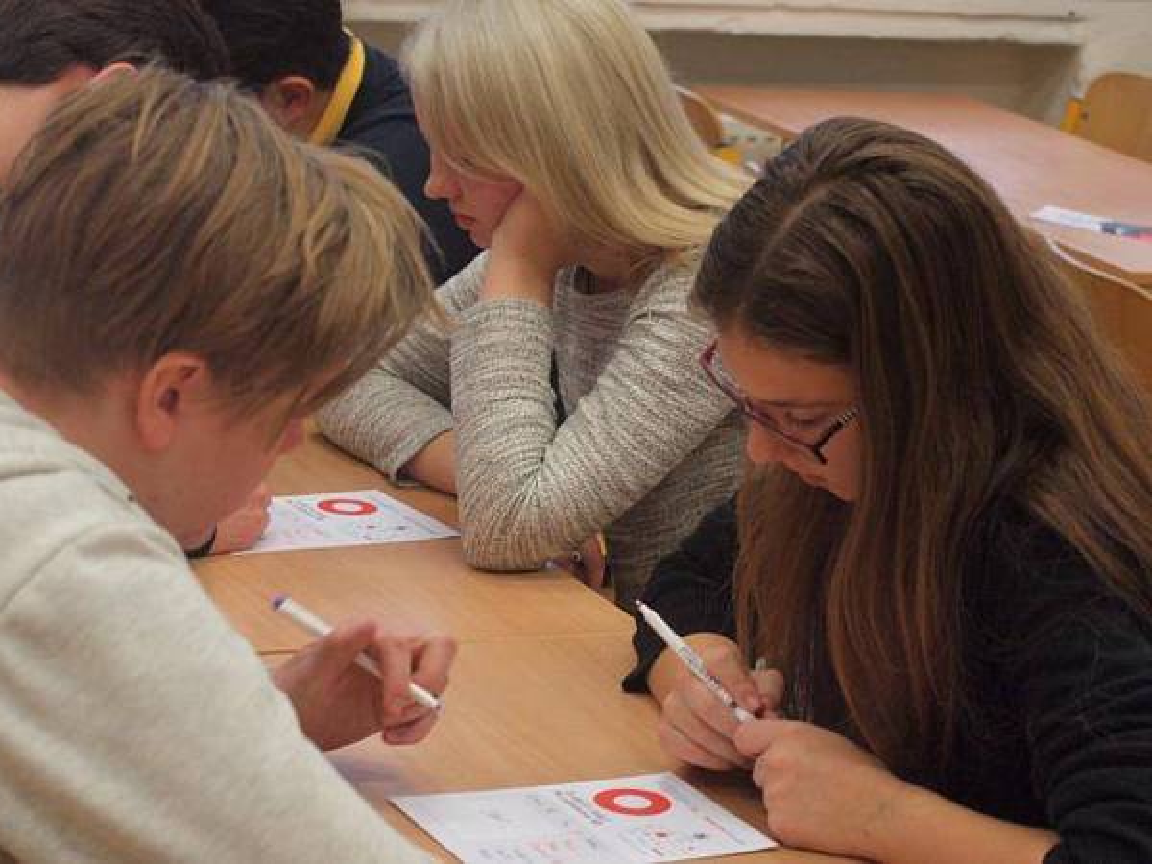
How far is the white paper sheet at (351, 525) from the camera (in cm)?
249.0
